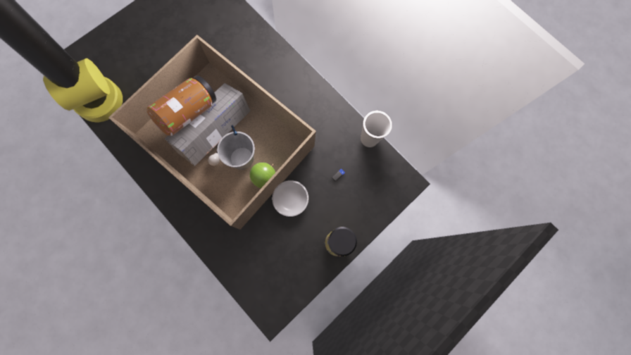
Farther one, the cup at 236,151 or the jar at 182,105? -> cup
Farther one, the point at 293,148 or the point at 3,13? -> point at 293,148
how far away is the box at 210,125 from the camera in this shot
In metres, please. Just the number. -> 0.850
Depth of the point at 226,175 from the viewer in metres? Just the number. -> 0.920
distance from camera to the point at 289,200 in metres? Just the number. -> 0.910
